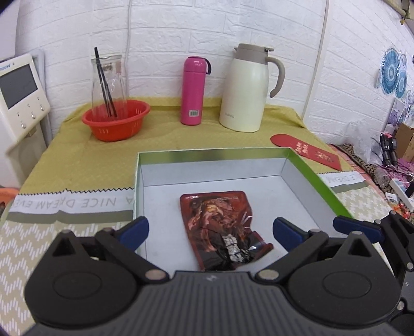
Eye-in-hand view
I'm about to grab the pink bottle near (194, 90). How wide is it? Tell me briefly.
Best guess: 63 mm.

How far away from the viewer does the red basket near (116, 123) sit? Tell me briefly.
Somewhere near 376 mm.

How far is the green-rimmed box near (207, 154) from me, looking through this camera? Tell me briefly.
Its depth is about 309 mm.

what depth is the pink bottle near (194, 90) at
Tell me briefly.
Around 494 mm.

